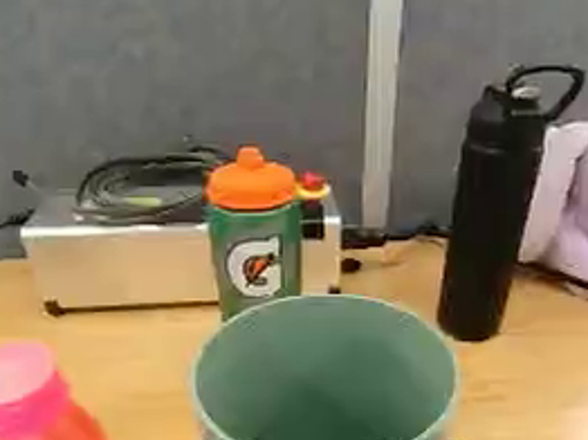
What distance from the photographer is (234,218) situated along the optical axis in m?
0.422

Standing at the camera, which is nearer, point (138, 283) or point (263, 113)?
point (138, 283)

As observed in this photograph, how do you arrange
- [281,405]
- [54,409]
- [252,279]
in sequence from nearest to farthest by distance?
1. [281,405]
2. [54,409]
3. [252,279]

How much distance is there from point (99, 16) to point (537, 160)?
0.532 metres

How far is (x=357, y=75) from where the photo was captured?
2.584ft

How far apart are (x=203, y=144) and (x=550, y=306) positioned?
504 millimetres

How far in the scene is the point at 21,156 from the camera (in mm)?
776

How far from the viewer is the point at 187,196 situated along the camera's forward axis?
665 mm

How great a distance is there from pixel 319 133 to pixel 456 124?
0.657ft

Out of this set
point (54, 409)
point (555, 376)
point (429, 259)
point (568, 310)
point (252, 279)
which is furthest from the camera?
point (429, 259)

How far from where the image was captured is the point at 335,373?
0.186 m

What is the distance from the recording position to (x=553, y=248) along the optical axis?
0.662 metres

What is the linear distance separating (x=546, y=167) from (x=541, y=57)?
24.6 cm

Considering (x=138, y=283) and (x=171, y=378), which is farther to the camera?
(x=138, y=283)

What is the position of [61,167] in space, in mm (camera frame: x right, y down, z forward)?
(-310, -62, 786)

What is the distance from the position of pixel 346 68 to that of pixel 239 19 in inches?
5.78

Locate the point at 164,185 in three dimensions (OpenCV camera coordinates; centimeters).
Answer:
(-15.7, -3.7, 70.7)

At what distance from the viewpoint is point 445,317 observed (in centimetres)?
57.8

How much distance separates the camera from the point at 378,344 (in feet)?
0.580

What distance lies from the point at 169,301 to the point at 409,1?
1.578 ft

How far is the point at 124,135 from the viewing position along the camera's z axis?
781 millimetres

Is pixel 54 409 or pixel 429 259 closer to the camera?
pixel 54 409

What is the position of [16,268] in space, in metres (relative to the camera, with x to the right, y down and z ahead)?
(-0.368, 0.068, 0.747)
